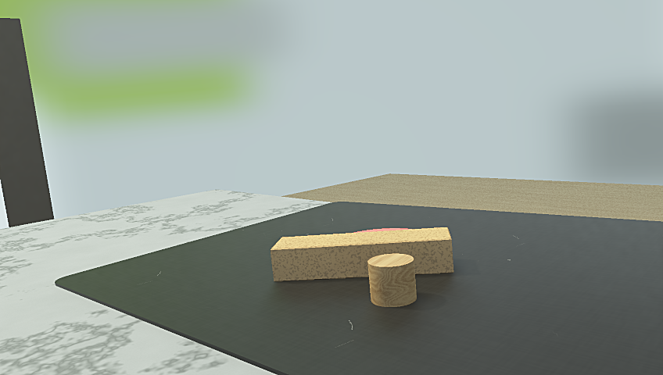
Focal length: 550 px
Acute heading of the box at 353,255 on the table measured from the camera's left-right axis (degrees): 8°
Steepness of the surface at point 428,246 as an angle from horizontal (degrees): 90°
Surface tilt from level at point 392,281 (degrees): 90°
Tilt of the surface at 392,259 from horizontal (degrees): 0°
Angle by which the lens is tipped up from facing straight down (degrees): 82°
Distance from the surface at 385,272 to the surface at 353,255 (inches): 2.5 in
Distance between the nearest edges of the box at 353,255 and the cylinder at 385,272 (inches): 1.2 in
